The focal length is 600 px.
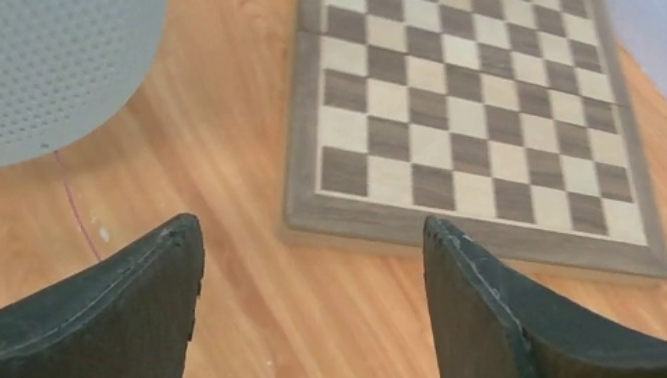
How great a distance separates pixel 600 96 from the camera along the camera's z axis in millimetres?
482

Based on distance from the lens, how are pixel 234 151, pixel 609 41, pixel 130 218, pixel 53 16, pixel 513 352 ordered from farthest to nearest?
pixel 609 41
pixel 234 151
pixel 130 218
pixel 53 16
pixel 513 352

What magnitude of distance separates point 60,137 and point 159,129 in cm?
14.5

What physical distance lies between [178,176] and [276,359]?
0.121 meters

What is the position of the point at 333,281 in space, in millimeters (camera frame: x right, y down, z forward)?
(0, 55, 368)

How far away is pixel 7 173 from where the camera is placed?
1.079 feet

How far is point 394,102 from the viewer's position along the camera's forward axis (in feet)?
1.336

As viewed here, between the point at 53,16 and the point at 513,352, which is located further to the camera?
the point at 53,16

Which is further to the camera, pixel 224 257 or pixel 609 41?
pixel 609 41

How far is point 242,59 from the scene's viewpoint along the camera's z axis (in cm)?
41.1

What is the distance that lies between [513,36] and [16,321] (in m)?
0.458

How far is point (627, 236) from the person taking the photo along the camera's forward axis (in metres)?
0.430

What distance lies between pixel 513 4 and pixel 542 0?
3.6 centimetres

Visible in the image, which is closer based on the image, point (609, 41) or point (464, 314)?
point (464, 314)

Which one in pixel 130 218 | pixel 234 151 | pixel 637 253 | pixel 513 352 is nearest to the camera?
pixel 513 352

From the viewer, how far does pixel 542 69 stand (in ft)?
1.546

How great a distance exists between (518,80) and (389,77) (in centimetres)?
11.3

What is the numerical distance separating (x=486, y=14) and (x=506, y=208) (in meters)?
0.170

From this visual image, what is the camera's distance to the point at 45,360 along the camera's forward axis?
0.072 m

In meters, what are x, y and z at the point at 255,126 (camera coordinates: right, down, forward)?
(-0.051, -0.042, 0.393)

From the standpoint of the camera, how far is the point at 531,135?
0.438 metres

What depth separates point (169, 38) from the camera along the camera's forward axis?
398mm

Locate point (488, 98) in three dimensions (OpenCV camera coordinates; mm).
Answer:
(114, -67, 438)
